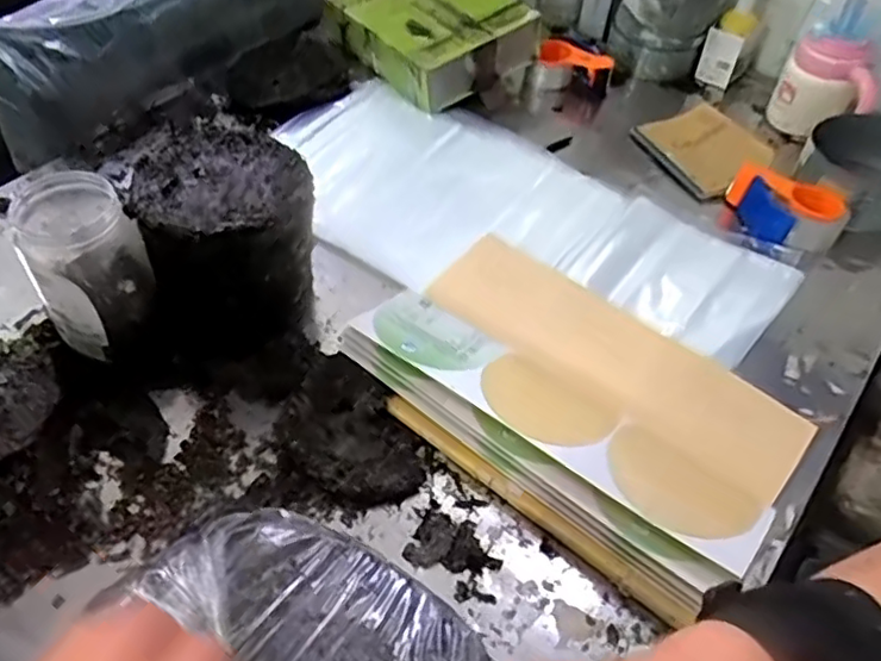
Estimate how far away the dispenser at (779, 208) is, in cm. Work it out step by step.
Edges: (725, 193), (843, 229)
True size ≈ 18.3 cm
Apparent size = sqrt((843 - 725)^2 + (229 - 193)^2) = 123 px
Focal length ≈ 700 px
Depth = focal length * true size / apparent size = 700 * 18.3 / 123 = 104.1 cm
